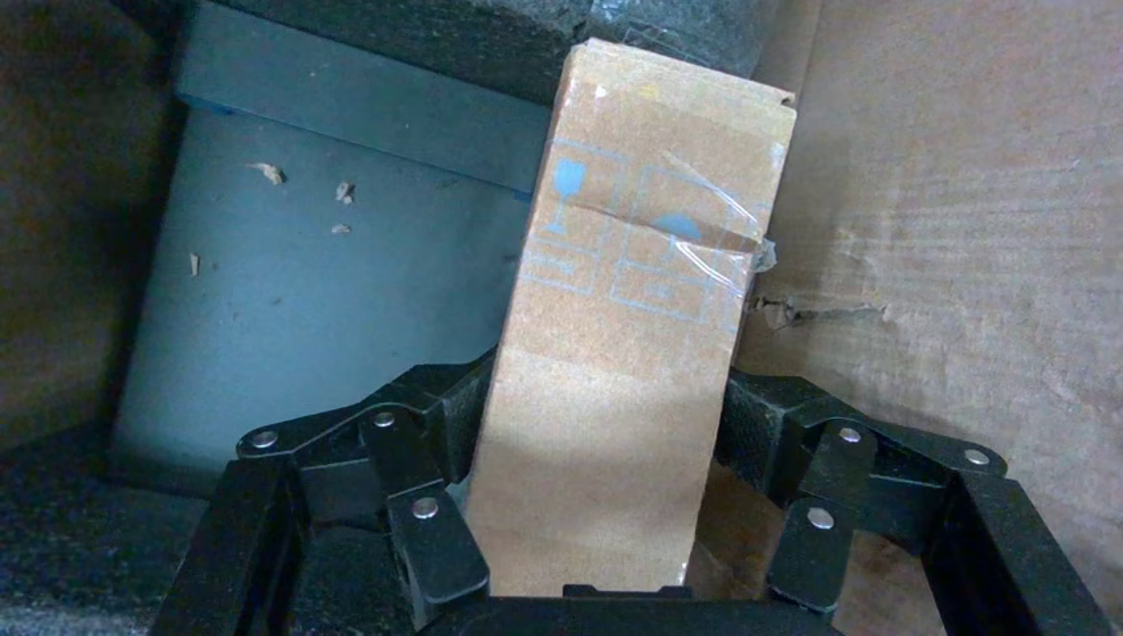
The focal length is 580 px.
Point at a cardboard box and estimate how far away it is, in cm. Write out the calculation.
Pixel: (672, 131)
Edges: (511, 308), (729, 361)
Size in the image = √((729 − 511)² + (361 − 308)²) = 224 px
Actual size ≈ 5.0 cm
Depth = focal length × actual size ÷ size in the image = 580 × 5.0 ÷ 224 = 12.9 cm
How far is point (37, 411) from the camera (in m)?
0.255
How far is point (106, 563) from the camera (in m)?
0.216
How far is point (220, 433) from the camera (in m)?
0.279
